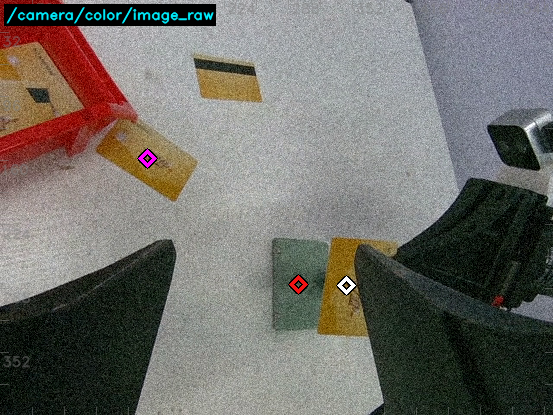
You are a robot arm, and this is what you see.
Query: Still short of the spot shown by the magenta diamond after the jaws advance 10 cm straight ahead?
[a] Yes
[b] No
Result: [a] Yes
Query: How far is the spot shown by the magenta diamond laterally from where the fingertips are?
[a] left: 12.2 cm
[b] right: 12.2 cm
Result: [a] left: 12.2 cm
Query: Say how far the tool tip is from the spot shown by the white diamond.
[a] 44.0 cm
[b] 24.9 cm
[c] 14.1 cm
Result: [c] 14.1 cm
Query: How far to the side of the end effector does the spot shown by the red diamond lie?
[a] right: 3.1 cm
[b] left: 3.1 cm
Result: [a] right: 3.1 cm
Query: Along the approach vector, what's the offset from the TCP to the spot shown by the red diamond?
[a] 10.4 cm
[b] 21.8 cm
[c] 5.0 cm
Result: [a] 10.4 cm
